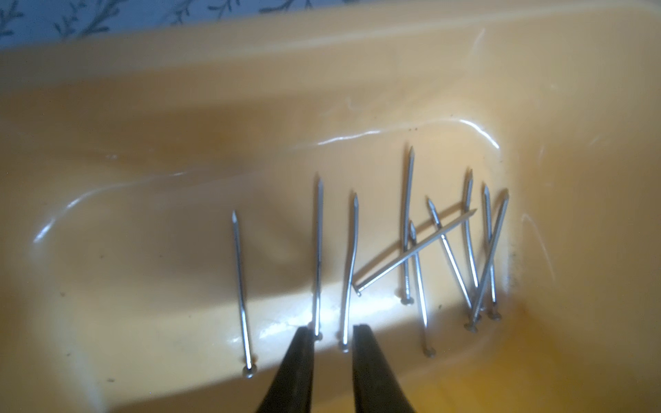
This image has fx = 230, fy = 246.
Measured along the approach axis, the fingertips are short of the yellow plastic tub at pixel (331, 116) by 0.041 m.
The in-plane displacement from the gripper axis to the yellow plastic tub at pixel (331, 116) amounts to 0.001 m right and 0.075 m up.
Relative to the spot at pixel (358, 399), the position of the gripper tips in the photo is higher.
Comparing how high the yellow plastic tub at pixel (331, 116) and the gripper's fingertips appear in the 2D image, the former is higher.
